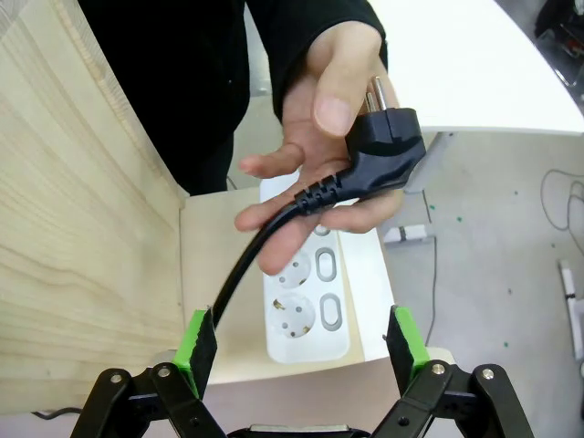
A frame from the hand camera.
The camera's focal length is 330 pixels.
[INFO] depth at the spot at pixel (x=130, y=135) (inches): 8.8
[INFO] depth at the spot at pixel (x=266, y=105) (inches): 64.8
[INFO] depth at the spot at pixel (x=516, y=372) (inches): 43.8
